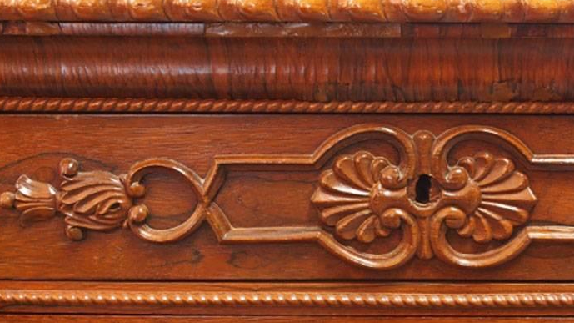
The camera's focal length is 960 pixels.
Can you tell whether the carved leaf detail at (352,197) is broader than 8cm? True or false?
false
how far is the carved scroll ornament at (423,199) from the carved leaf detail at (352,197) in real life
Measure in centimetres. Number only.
5.2
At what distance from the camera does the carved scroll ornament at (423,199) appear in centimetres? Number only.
69.3
